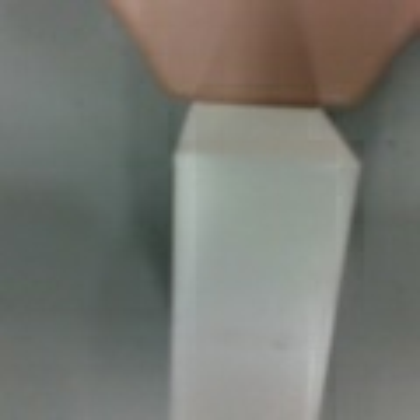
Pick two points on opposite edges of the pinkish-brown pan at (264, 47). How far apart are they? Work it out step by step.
True span ≈ 3.4 cm
Edges: (145, 52), (393, 52)
Apparent span = 393 − 145 = 248 px
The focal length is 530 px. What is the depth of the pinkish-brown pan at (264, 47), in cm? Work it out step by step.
Depth = focal length × true span ÷ apparent span = 530 × 3.4 ÷ 248 = 7.3 cm
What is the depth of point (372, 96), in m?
0.093
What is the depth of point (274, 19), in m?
0.072
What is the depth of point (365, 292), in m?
0.108
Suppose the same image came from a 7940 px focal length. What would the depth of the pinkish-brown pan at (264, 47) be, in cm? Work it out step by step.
Depth = focal length × true span ÷ apparent span = 7940 × 3.4 ÷ 248 = 108.9 cm
